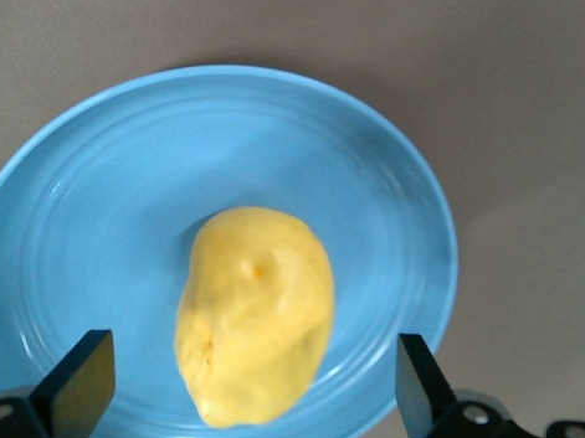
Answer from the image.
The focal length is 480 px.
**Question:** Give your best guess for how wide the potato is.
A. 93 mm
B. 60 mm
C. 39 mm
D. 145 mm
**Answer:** B

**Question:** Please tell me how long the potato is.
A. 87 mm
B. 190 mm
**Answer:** A

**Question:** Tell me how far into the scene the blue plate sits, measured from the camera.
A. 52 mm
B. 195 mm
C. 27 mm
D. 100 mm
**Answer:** B

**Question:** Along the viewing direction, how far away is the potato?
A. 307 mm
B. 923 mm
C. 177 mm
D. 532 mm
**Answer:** C

